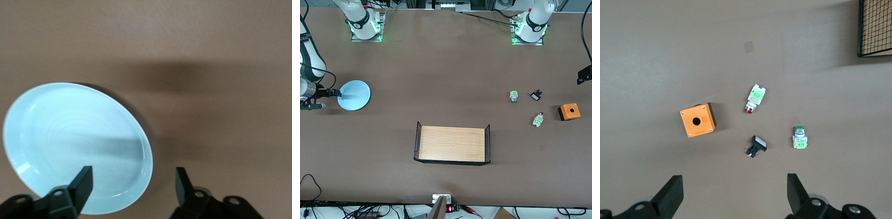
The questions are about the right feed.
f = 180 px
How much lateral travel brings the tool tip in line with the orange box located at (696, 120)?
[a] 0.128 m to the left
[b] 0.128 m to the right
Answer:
[a]
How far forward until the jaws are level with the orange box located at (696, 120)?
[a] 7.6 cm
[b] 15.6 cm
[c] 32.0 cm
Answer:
[c]
